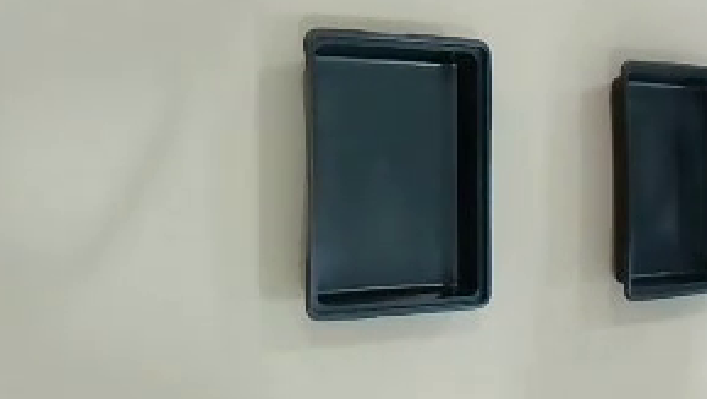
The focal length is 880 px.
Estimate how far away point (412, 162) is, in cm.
62.0
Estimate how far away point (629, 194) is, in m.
0.676
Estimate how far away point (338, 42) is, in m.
0.560
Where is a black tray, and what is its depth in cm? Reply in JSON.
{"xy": [395, 104], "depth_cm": 60.8}
